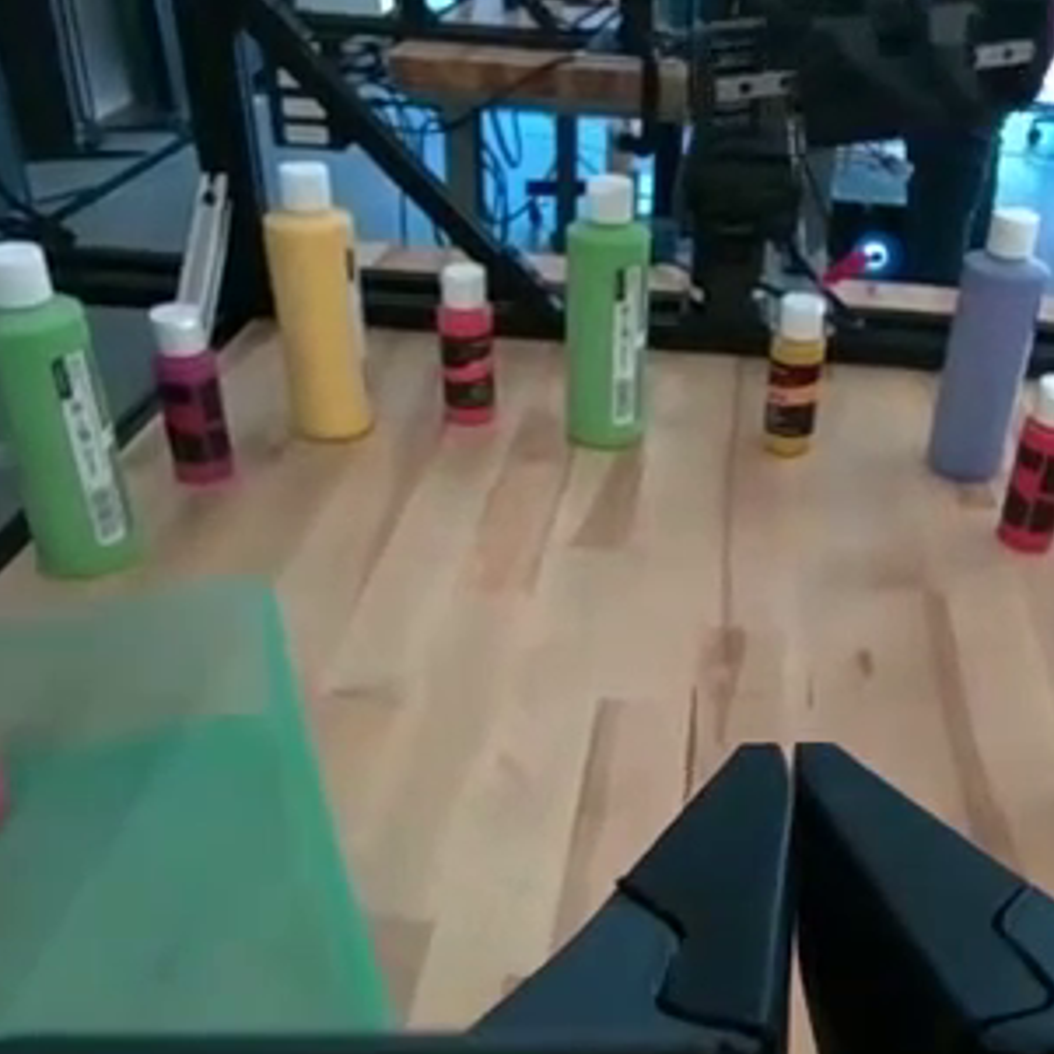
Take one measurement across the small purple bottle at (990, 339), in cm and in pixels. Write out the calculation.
Real size ≈ 16.8 cm
Edge pixels: (961, 482), (1018, 208)
Apparent size = √((1018 − 961)² + (482 − 208)²) = 280 px
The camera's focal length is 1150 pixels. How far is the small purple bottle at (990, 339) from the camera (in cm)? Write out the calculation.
Depth = focal length × real size ÷ apparent size = 1150 × 16.8 ÷ 280 = 69.0 cm
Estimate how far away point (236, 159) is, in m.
0.800
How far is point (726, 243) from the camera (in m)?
0.833
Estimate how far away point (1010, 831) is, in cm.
48.1
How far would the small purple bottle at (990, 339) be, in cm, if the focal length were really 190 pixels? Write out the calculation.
Depth = focal length × real size ÷ apparent size = 190 × 16.8 ÷ 280 = 11.4 cm
